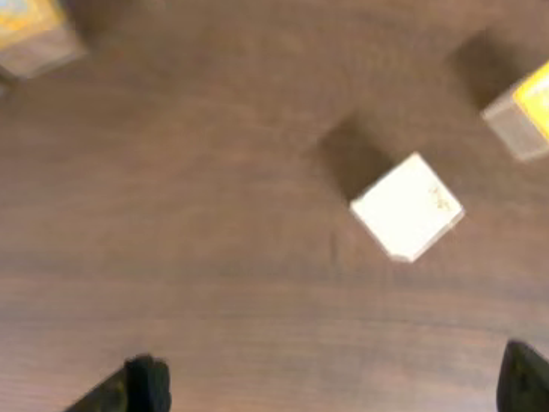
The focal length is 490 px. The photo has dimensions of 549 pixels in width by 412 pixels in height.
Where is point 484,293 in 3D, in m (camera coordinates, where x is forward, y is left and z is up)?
(0.213, -0.095, -0.040)

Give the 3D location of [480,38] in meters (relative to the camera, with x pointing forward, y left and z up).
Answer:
(0.225, -0.098, 0.080)

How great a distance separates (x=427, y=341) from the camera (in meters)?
0.211

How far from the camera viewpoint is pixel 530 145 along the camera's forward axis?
204 millimetres

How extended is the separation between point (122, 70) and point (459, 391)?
0.203 metres

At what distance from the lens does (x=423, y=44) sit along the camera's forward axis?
223mm

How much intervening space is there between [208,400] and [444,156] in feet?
0.484

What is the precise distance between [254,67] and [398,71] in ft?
0.217

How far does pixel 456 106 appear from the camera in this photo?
0.221m

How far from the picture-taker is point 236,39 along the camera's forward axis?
0.722ft

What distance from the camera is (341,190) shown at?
215 mm

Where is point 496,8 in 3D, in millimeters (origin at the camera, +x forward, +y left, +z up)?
(227, -107, 95)

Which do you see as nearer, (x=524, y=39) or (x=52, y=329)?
(x=52, y=329)

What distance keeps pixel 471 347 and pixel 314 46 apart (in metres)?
0.153

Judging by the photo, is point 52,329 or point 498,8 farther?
point 498,8

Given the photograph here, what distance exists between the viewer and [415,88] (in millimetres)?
221

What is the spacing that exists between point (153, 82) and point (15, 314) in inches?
4.35

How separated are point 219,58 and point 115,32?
0.149ft

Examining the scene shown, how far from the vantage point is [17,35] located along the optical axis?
186 millimetres

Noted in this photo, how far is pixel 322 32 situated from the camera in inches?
8.74
